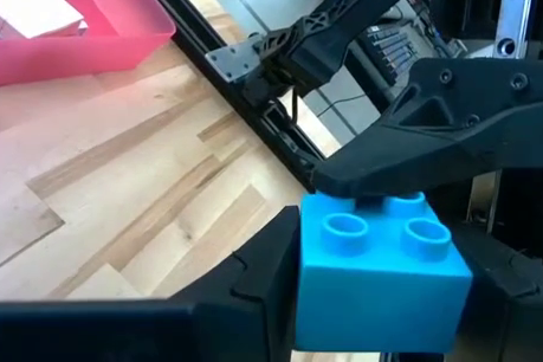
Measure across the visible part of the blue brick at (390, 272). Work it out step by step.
Real span ≈ 3.2 cm
Edge pixels: (299, 271), (471, 274)
Span in the image = √((471 - 299)² + (274 - 271)²) = 172 px
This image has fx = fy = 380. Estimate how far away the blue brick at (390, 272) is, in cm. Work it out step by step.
Depth = focal length · real span / span in the image = 380 · 3.2 / 172 = 7.1 cm
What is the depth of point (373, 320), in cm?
7.3
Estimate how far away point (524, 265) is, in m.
0.07
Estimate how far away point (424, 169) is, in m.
0.10
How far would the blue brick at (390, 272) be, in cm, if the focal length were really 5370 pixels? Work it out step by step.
Depth = focal length · real span / span in the image = 5370 · 3.2 / 172 = 99.9 cm
